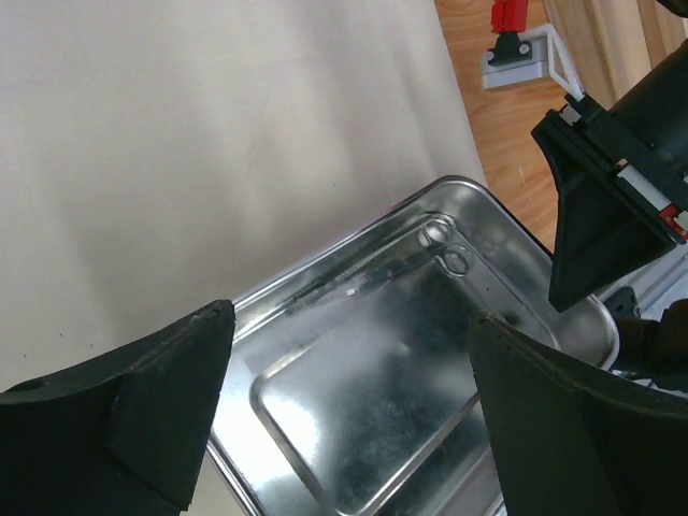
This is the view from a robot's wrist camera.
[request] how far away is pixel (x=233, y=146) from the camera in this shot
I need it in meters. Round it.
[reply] 0.29 m
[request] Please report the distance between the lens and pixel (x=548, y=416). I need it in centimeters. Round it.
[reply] 9 cm
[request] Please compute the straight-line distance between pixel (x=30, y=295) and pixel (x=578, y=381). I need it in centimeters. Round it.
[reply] 27 cm
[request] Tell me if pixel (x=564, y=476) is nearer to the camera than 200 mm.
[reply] yes
